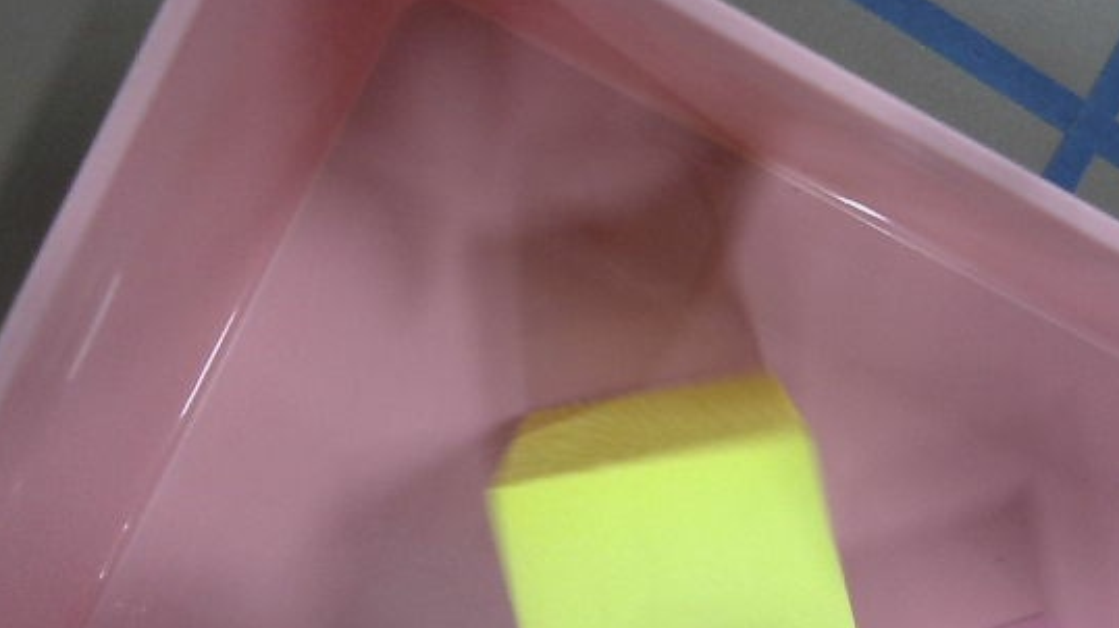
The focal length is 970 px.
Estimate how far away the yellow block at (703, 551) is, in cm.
18.1
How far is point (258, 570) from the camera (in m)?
0.234
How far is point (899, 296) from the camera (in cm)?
24.5
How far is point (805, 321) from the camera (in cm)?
24.3
